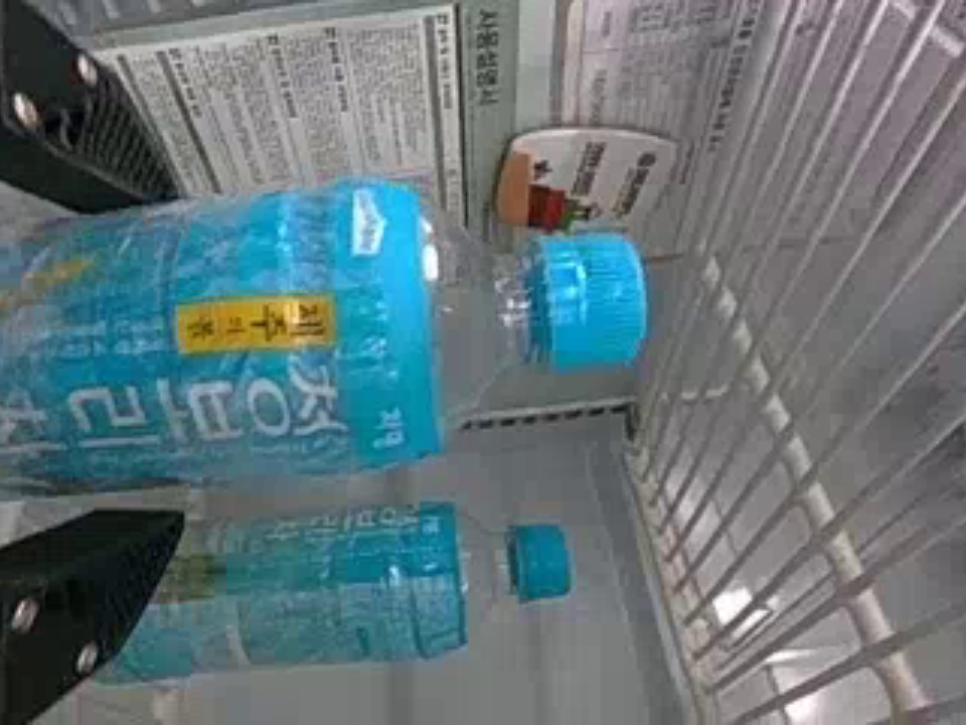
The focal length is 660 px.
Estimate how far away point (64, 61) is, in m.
0.13
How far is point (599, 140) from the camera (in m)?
0.25
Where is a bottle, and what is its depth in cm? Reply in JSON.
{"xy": [366, 581], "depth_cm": 25.0}
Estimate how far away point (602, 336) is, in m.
0.14
